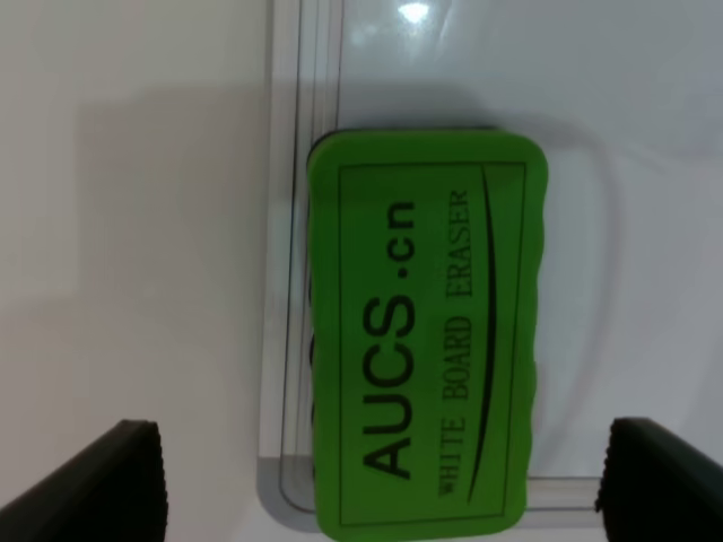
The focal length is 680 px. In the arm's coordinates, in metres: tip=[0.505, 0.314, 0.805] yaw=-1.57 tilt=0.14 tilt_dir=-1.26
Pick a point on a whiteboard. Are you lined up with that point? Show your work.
Whiteboard: pixel (632, 113)
Going straight down, the gripper lands at: (359, 345)
Offset right in the picture ≈ 0.074 m
Offset up in the picture ≈ 0.048 m
Picture right, in the arm's axes = (cos(yaw), sin(yaw)) = (cos(-1.57), sin(-1.57)) = (0.001, -1.000)
Picture up, in the arm's axes = (-sin(yaw), cos(yaw)) = (1.000, 0.001)
Move = offset right × picture right + offset up × picture up = 0.074 × (0.001, -1.000) + 0.048 × (1.000, 0.001) = (0.048, -0.074) m
Goal = tip + move = (0.505, 0.314) + (0.048, -0.074) = (0.553, 0.240) m
Length of the move = √(0.048² + (-0.074)²) = 0.088 m
Lined up (within 0.02 m)? 0.088 ≥ 0.02, so no
